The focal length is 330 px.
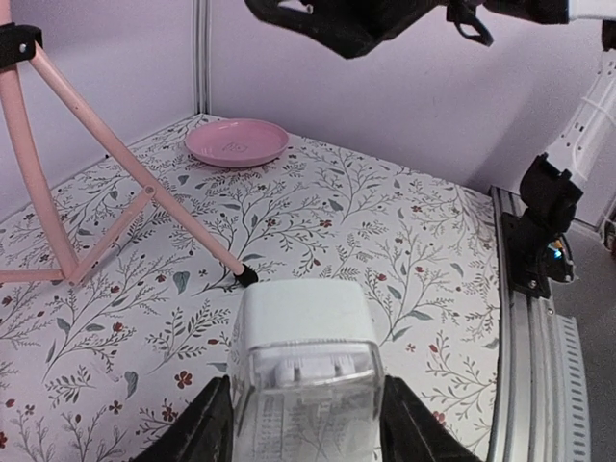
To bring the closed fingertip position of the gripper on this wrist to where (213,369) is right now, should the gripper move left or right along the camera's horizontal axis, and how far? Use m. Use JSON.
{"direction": "left", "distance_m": 0.083}

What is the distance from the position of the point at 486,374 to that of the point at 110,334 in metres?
0.383

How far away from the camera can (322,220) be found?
0.460 meters

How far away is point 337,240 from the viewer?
429 mm

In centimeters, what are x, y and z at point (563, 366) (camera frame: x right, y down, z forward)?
(30.3, 16.3, 27.9)

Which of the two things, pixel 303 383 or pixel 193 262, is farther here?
pixel 193 262

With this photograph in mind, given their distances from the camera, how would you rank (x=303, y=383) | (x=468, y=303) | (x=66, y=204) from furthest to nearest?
(x=66, y=204), (x=468, y=303), (x=303, y=383)

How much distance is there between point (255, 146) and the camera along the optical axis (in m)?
0.622

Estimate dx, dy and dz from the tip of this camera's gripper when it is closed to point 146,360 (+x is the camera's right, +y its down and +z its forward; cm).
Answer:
(-14.7, 7.1, 16.9)

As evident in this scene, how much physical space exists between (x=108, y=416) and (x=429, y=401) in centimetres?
28.4

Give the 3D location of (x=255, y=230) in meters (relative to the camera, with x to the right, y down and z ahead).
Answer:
(-0.065, 0.004, 0.428)

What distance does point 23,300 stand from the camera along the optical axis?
0.281 meters

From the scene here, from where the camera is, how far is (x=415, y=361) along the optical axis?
293 millimetres

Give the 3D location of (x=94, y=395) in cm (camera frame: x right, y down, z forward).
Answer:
(-18.7, 14.9, 22.4)

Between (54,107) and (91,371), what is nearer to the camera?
(91,371)

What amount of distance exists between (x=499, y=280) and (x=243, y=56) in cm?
69.7

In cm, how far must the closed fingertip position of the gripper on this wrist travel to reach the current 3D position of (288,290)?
3.4

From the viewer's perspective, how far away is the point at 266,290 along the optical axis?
9.5 cm

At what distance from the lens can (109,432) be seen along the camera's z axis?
7.92 inches

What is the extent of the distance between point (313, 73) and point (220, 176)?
31.8cm

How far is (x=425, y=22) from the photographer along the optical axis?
506mm

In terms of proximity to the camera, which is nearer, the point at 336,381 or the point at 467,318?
the point at 336,381

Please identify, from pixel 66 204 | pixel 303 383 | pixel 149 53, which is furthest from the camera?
pixel 149 53

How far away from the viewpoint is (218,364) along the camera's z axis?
27.3 centimetres

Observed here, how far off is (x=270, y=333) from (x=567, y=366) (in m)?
0.398

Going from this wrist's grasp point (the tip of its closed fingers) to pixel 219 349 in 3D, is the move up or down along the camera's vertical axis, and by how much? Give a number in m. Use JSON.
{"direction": "down", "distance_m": 0.063}

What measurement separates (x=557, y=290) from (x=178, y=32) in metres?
0.899
